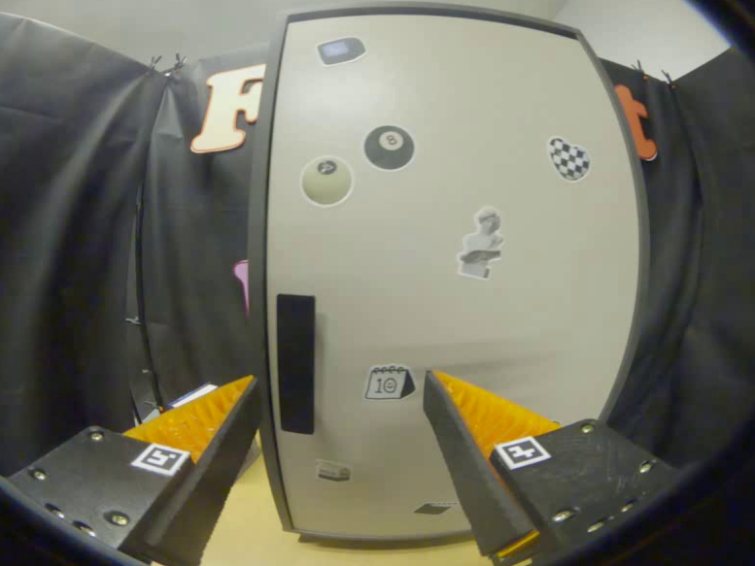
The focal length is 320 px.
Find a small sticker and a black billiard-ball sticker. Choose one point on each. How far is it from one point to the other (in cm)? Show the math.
Small sticker: at (392, 383), depth ~ 23.1 cm
Black billiard-ball sticker: at (388, 143), depth ~ 23.6 cm
Difference in the image plane ~ 21.8 cm
Depth difference = 23.6 - 23.1 = 0.5 cm
Straight-line distance = sqrt(difference in the image plane**2 + depth difference**2) = sqrt(21.8**2 + 0.5**2) = 21.8 cm
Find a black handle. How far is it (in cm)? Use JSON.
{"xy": [296, 306], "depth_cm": 24.3}
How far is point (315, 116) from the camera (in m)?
0.245
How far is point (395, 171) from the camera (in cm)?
23.5
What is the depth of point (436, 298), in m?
0.228
